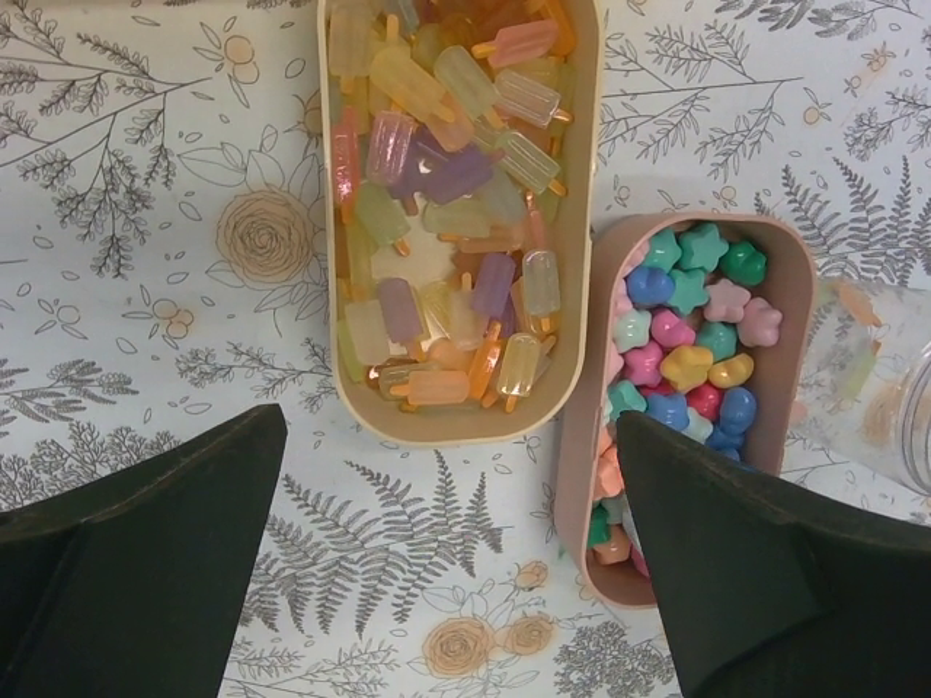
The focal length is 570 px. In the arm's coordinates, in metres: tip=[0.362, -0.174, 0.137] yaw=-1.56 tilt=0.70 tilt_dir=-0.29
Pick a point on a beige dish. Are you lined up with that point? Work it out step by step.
Beige dish: at (787, 287)
Spot straight below the gripper: (394, 348)
Gap right in the image ~ 0.180 m
Gap up in the image ~ 0.025 m
Image right, in the arm's axes = (cos(yaw), sin(yaw)) = (cos(-1.56), sin(-1.56)) = (0.011, -1.000)
Image up, in the arm's axes = (-sin(yaw), cos(yaw)) = (1.000, 0.011)
Move = gap right * image right + gap up * image up = 0.180 * (0.011, -1.000) + 0.025 * (1.000, 0.011) = (0.027, -0.180) m
Target = tip + move = (0.362, -0.174) + (0.027, -0.180) = (0.389, -0.354) m
Length of the move = sqrt(0.027**2 + (-0.180)**2) = 0.182 m
Lined up (within 0.02 m)? 0.182 >= 0.02, so no
